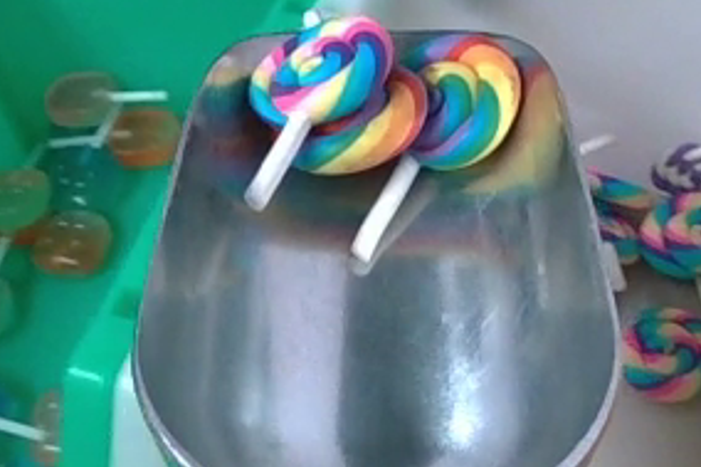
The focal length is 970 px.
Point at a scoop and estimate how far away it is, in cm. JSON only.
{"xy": [396, 411], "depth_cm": 13.0}
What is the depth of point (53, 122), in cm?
31.0
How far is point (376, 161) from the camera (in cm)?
15.1
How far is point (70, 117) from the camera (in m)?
0.308
